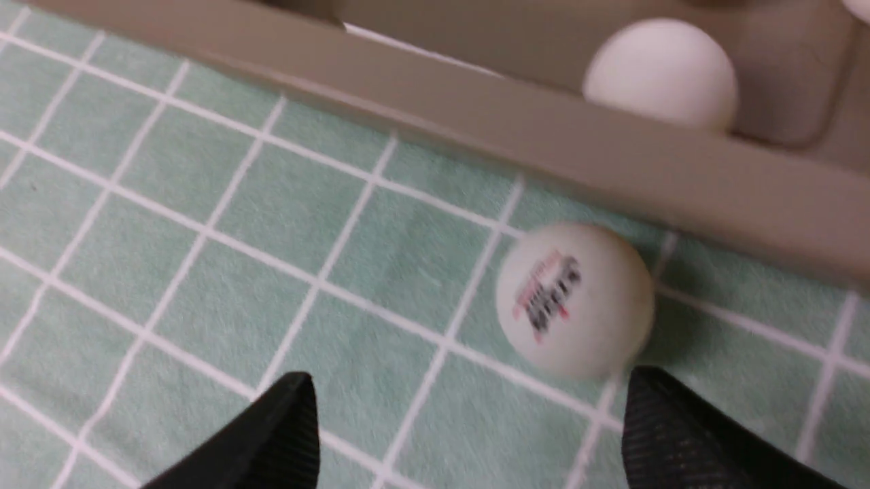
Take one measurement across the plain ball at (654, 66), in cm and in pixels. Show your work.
Physical size ≈ 3.8 cm
Edges: (597, 52), (737, 87)
Size in the image = √((737 - 597)² + (87 - 52)²) = 144 px
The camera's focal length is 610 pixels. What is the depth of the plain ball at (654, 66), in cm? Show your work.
Distance = focal length · physical size / size in the image = 610 · 3.8 / 144 = 16.1 cm
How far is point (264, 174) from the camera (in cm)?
21.9
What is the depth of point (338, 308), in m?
0.196
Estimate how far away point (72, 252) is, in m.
0.225
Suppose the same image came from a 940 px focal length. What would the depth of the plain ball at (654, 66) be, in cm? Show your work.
Distance = focal length · physical size / size in the image = 940 · 3.8 / 144 = 24.8 cm
